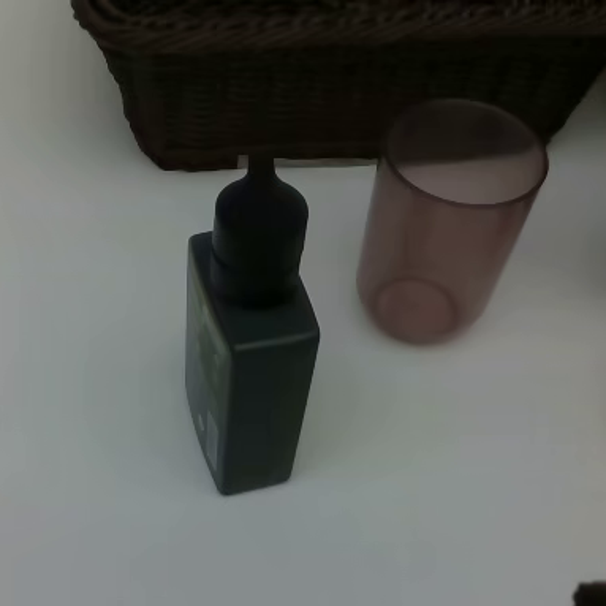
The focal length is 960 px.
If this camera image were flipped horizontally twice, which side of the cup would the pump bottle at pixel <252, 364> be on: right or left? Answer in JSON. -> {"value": "left"}
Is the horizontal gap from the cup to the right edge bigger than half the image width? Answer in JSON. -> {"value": "no"}
